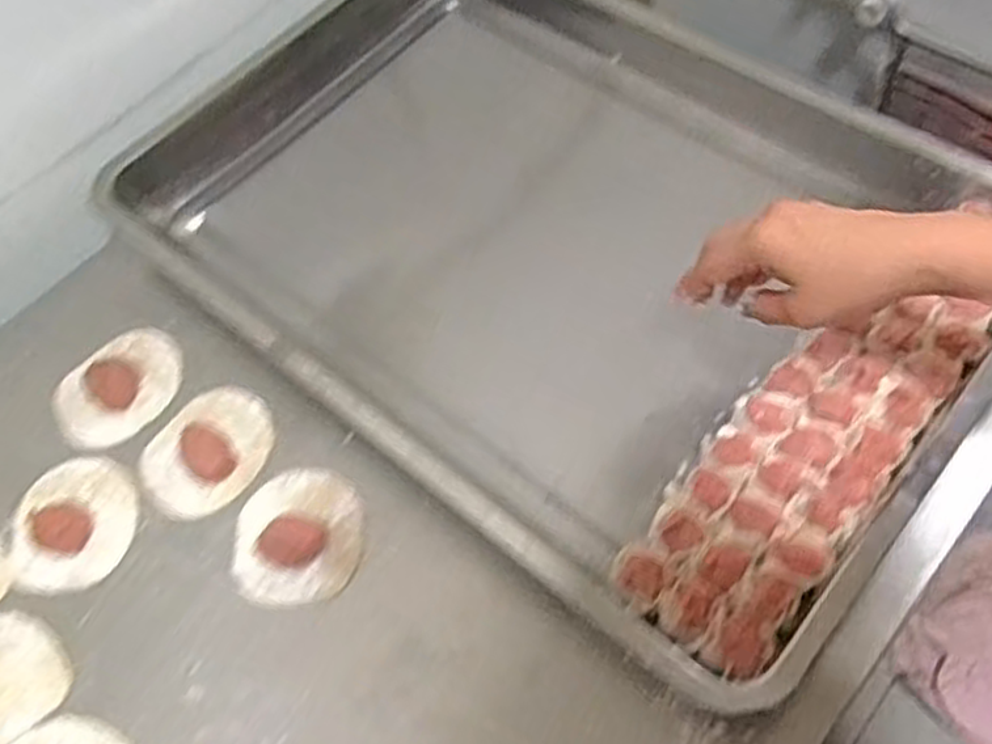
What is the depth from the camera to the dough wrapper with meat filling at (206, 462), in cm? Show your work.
Opposite edges: (263, 401), (157, 507)
Real size across the view ≈ 9.7 cm
Size in the image = √((263 - 157)² + (507 - 401)²) = 150 px
Focal length ≈ 910 px
Distance = focal length · real size / size in the image = 910 · 9.7 / 150 = 58.8 cm
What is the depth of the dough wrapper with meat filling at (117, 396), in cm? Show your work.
Opposite edges: (62, 432), (179, 347)
Real size across the view ≈ 9.8 cm
Size in the image = √((179 - 62)² + (432 - 347)²) = 145 px
Distance = focal length · real size / size in the image = 910 · 9.8 / 145 = 61.5 cm
